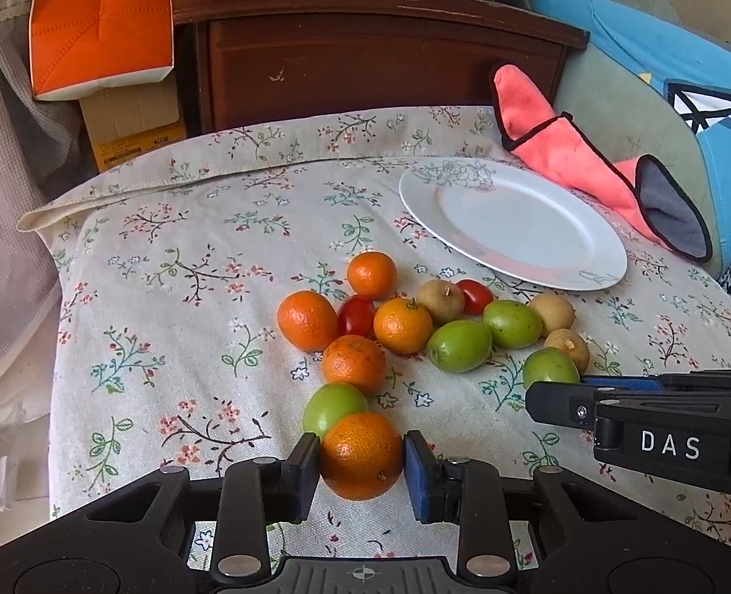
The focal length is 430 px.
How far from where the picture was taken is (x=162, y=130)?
47.8cm

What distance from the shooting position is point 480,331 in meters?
0.221

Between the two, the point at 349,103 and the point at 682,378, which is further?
the point at 349,103

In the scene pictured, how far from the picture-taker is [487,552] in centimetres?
6.1

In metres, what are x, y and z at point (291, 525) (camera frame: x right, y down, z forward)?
(-0.032, 0.096, 0.159)

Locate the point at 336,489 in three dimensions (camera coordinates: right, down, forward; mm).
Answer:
(-10, 66, 136)

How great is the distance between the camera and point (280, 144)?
1.241ft

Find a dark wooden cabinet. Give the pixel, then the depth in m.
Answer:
(365,55), 0.387 m

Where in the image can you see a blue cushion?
[706,118]

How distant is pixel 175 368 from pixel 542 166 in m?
0.442

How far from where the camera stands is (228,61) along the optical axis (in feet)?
1.123

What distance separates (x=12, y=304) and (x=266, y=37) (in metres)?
0.431

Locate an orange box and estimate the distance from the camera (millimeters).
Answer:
[100, 21], 322 millimeters

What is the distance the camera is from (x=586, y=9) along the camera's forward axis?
1.381ft

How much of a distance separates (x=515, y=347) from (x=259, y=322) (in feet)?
0.492

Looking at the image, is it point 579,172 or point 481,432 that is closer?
point 481,432

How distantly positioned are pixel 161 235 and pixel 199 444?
0.180 metres

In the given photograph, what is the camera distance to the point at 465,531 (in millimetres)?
68

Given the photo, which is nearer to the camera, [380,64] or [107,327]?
[107,327]

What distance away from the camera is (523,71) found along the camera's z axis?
464mm
